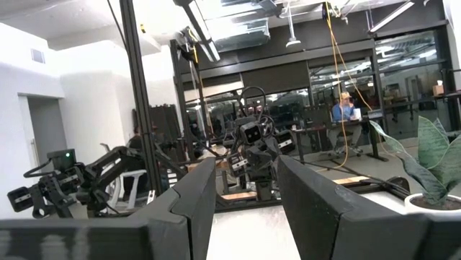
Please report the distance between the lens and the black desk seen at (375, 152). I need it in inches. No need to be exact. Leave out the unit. 151
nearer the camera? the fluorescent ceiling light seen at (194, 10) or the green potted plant green potted plant
